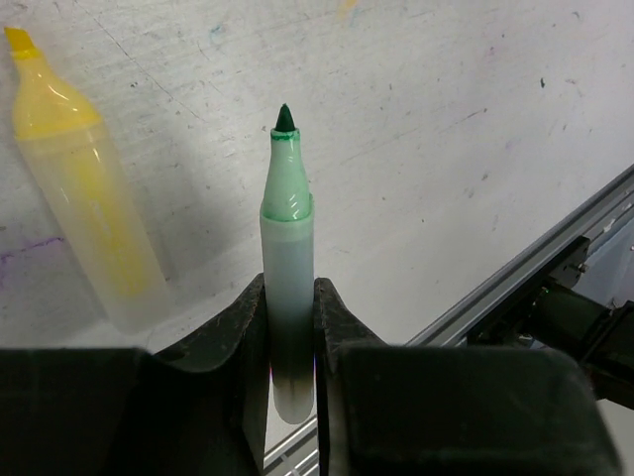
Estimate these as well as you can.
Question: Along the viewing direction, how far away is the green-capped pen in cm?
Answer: 9.7 centimetres.

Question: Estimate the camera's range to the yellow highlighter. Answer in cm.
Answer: 10.8 centimetres.

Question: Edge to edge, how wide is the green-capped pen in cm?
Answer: 1.3 centimetres.

